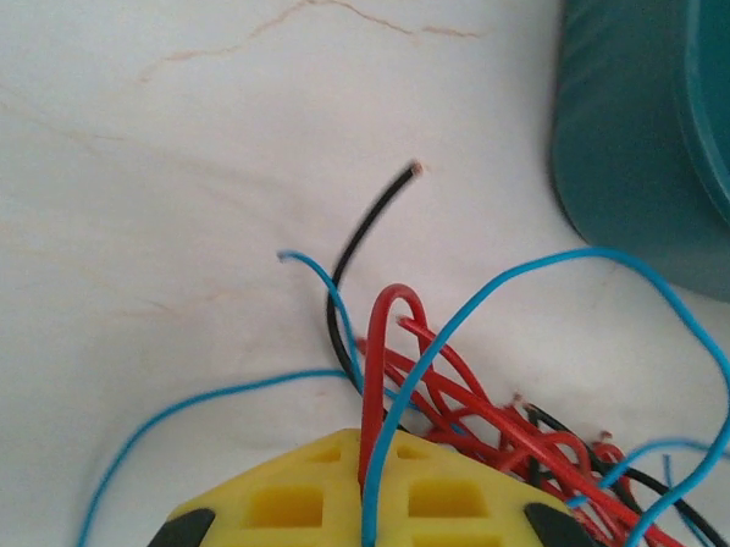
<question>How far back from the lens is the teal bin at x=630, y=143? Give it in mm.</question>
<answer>That's 149 millimetres.</answer>
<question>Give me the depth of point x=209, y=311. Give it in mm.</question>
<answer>It's about 134 millimetres away.</answer>
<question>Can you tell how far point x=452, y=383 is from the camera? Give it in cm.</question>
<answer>About 13.0 centimetres.</answer>
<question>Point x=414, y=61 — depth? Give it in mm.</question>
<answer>Its depth is about 174 millimetres.</answer>
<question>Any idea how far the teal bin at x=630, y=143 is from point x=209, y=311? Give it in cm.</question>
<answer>Looks like 13.7 centimetres.</answer>
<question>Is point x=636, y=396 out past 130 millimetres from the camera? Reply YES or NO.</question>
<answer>YES</answer>
